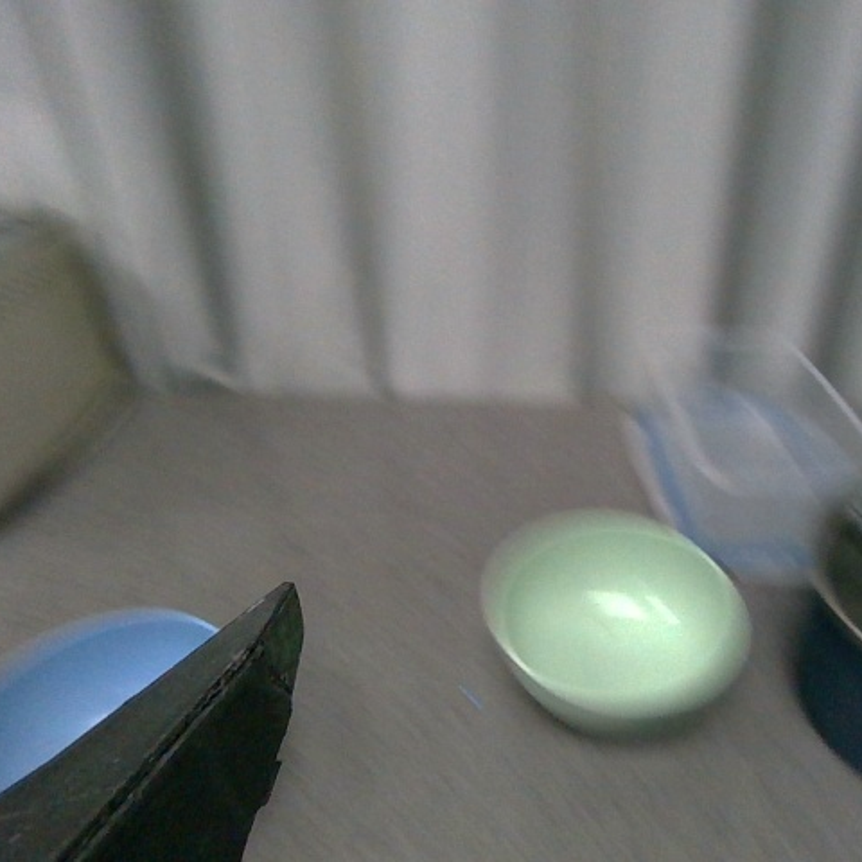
On the horizontal axis of the image, the green bowl at x=615, y=618 is positioned relative to the gripper on the right.
The side of the image the green bowl at x=615, y=618 must move toward to reach the blue bowl at x=24, y=713 is the left.
